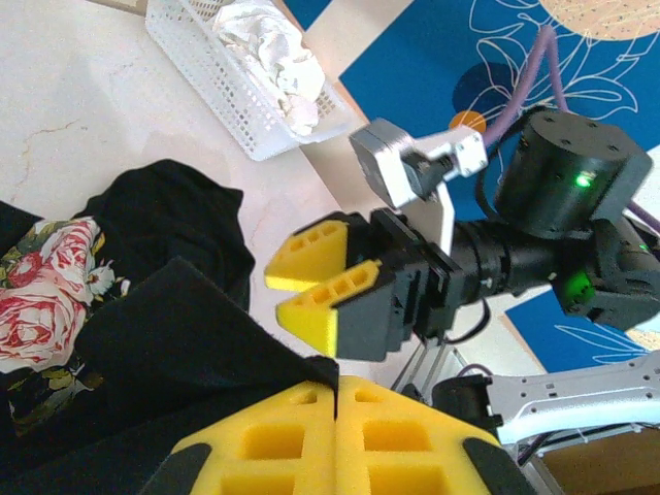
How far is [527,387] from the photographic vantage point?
448 mm

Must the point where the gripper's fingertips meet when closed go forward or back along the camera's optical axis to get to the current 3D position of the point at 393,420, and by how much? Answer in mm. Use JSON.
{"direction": "back", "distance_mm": 22}

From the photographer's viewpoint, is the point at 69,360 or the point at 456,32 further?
the point at 456,32

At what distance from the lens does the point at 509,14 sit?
2.048 feet

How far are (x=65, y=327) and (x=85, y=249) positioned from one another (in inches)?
2.69

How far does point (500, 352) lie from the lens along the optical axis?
0.777 metres

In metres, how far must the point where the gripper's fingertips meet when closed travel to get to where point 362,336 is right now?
0.137

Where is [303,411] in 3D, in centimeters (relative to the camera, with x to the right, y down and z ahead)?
(-0.5, 3.0, 7.4)

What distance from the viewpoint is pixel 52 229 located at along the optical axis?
0.953 feet

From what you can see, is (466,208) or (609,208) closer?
(609,208)

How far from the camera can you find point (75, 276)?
0.837 ft

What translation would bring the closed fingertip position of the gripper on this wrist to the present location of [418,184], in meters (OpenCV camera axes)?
(0.045, -0.068, 0.120)

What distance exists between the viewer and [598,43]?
58.5 centimetres

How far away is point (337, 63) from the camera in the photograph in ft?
2.517

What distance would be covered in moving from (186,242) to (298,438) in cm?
37.7

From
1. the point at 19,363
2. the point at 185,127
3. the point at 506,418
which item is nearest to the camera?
the point at 19,363

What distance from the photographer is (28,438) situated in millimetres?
224

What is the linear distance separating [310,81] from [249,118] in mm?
195

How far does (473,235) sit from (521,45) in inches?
20.33

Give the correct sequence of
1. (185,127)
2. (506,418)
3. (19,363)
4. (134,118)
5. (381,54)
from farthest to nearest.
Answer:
(381,54) > (185,127) > (134,118) > (506,418) > (19,363)

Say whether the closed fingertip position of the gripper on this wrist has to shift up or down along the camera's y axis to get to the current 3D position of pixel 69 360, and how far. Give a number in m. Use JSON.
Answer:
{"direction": "down", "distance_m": 0.031}

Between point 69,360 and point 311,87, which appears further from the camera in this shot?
point 311,87

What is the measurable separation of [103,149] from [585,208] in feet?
1.545

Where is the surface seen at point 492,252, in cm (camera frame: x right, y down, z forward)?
(10.6, 0.3, 26.4)

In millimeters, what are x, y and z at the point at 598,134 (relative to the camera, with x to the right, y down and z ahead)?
(158, -66, 236)

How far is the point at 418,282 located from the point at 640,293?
0.515ft

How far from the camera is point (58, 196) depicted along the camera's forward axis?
388 mm
